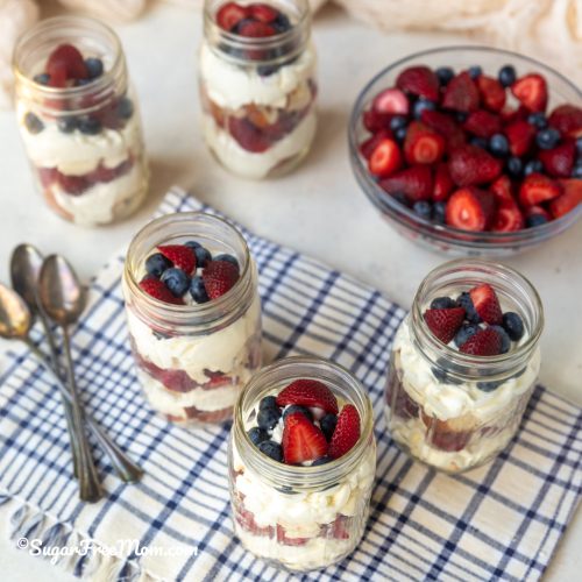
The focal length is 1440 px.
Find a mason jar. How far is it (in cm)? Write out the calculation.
Pixel: (193, 333)
Edge pixels: (186, 212), (198, 421)
Size in the image = √((198 - 186)² + (421 - 212)²) = 209 px
True size ≈ 11.8 cm
Depth = focal length × true size / size in the image = 1440 × 11.8 / 209 = 81.3 cm
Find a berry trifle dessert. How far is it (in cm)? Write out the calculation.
Pixel: (302, 465)
Edge pixels: (297, 569), (306, 357)
Size in the image = √((306 - 297)² + (569 - 357)²) = 212 px
True size ≈ 11.2 cm
Depth = focal length × true size / size in the image = 1440 × 11.2 / 212 = 76.1 cm
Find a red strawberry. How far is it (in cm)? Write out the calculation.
Pixel: (309, 396)
Edge pixels: (281, 391), (336, 400)
Size in the image = √((336 - 281)² + (400 - 391)²) = 56 px
True size ≈ 3.0 cm
Depth = focal length × true size / size in the image = 1440 × 3.0 / 56 = 77.1 cm
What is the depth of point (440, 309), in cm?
79.4
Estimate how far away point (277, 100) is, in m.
0.932
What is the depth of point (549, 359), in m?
0.904
